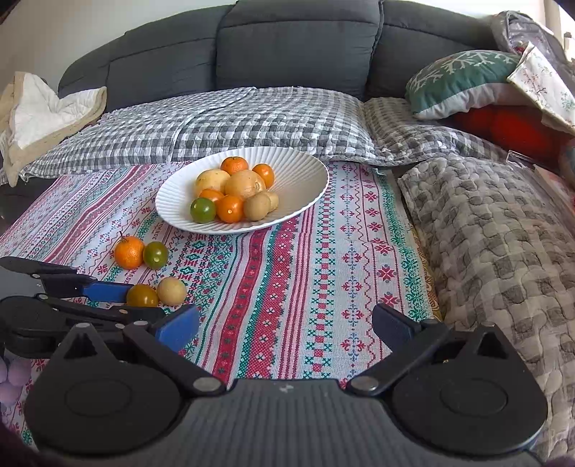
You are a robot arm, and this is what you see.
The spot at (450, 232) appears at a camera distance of 239 millimetres.
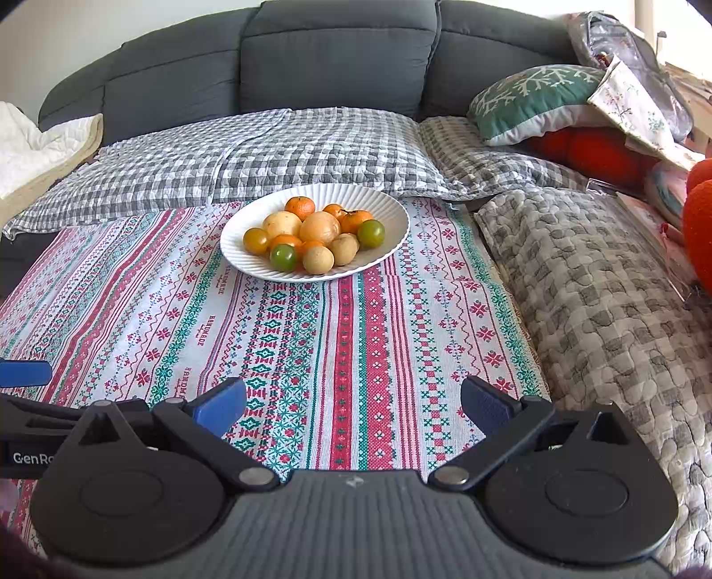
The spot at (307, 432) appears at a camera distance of 223 millimetres.
